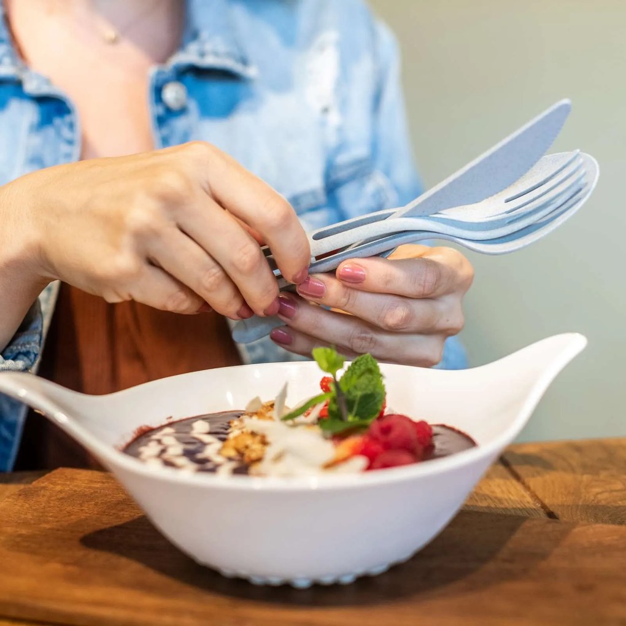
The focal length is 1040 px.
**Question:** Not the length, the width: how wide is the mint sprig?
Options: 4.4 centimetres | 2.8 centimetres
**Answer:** 2.8 centimetres

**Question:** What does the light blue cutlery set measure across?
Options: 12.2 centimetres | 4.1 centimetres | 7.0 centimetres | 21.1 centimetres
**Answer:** 4.1 centimetres

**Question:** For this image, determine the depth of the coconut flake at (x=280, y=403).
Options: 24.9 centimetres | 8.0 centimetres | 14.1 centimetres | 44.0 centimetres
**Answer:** 44.0 centimetres

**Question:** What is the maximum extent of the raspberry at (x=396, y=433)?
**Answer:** 2.1 centimetres

